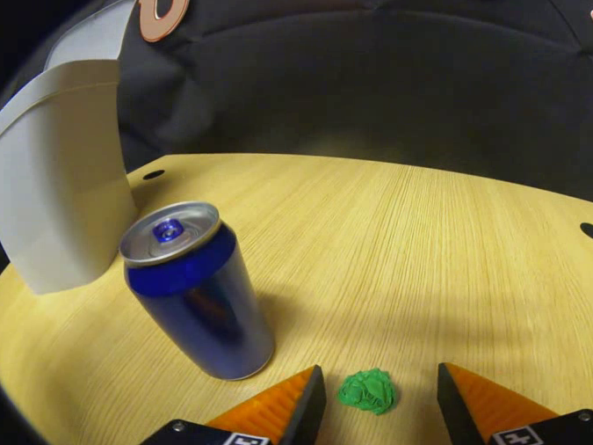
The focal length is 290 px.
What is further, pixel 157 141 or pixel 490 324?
pixel 157 141

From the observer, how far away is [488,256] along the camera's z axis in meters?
0.228

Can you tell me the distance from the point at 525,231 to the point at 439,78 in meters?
0.276

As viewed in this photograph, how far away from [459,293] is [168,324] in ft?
0.699

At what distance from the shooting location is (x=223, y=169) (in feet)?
1.677

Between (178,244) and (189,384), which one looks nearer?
(178,244)

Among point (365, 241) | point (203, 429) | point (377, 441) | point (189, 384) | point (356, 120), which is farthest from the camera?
point (356, 120)

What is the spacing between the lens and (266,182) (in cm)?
43.2

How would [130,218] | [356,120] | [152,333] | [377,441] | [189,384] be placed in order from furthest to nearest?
[356,120] → [130,218] → [152,333] → [189,384] → [377,441]

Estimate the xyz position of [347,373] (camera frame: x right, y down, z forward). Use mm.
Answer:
(27, 108, 151)

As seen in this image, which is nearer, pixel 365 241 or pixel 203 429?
pixel 203 429

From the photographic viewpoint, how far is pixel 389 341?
16.8 cm

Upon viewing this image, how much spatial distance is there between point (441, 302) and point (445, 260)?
60 mm

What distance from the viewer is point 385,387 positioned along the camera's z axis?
0.431ft

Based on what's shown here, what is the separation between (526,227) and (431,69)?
0.945 ft

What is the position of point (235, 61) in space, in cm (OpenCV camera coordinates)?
(-13.5, -33.7, 43.4)

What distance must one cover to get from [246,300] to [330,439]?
103 millimetres

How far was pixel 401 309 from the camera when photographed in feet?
0.628

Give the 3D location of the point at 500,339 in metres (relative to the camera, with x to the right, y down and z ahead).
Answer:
(0.143, 0.096, 0.145)

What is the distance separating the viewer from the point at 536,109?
270 millimetres

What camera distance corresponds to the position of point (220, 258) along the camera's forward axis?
12.2cm

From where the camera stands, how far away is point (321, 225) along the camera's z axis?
30.9 cm
